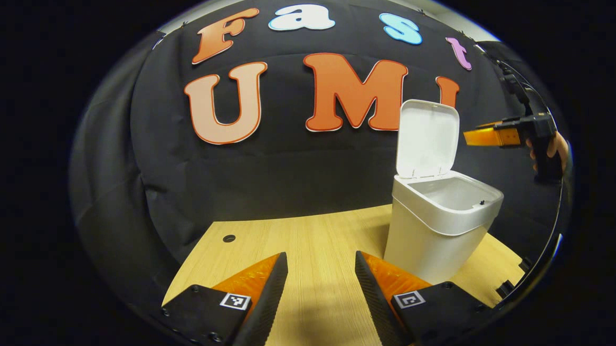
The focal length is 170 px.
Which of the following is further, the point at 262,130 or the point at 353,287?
the point at 262,130

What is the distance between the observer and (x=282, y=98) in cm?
45.1

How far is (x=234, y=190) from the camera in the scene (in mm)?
564

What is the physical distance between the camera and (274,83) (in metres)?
0.427

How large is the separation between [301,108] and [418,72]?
19.34 inches

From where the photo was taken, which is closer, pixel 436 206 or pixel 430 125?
pixel 436 206

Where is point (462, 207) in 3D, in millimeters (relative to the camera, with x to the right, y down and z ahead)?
(392, 93, 288)

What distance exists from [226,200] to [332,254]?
43.7 cm

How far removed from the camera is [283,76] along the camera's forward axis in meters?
0.422

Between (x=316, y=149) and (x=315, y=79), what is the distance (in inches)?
9.88

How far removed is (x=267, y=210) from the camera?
2.034 feet

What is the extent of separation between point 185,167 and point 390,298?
66.2 cm

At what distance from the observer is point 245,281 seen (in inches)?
3.22

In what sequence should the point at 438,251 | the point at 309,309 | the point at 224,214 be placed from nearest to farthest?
the point at 438,251 → the point at 309,309 → the point at 224,214

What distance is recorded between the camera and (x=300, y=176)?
568mm

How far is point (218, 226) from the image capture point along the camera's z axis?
2.016 ft

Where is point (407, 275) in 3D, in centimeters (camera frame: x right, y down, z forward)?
(6.6, 7.8, 7.9)

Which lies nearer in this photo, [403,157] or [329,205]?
[403,157]

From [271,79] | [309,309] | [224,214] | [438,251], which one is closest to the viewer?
[438,251]

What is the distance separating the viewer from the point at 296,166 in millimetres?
550

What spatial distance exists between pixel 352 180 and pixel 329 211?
0.174 metres

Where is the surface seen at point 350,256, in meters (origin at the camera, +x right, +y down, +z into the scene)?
(0.127, 0.288, 0.447)

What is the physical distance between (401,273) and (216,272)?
0.540 metres
